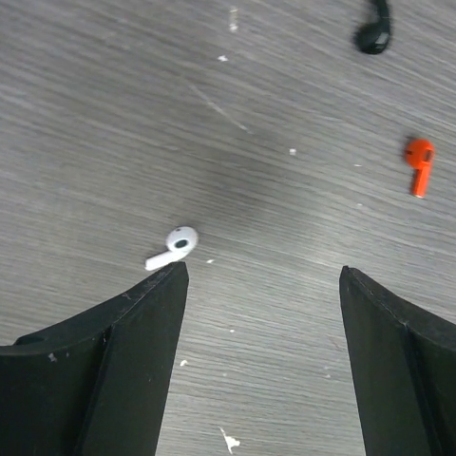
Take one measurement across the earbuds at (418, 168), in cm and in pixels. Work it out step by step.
Physical size ≈ 3.2 cm
Edge pixels: (418, 139), (418, 197)
Size in the image = 197 - 139 = 58 px
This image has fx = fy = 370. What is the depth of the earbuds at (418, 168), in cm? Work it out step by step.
Depth = focal length × physical size / size in the image = 370 × 3.2 / 58 = 20.4 cm
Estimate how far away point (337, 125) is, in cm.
19.3
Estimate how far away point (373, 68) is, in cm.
18.8
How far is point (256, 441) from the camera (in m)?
0.243
